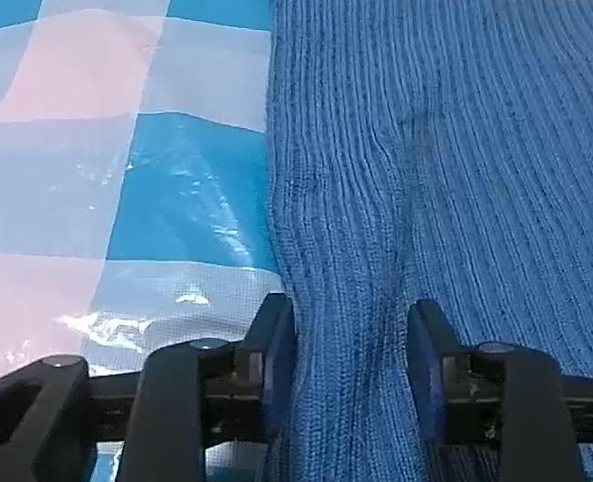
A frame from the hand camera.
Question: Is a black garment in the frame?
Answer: nope

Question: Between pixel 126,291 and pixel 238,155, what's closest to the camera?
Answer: pixel 126,291

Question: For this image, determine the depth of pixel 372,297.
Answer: roughly 168 mm

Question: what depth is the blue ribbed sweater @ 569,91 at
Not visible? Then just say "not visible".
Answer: roughly 224 mm

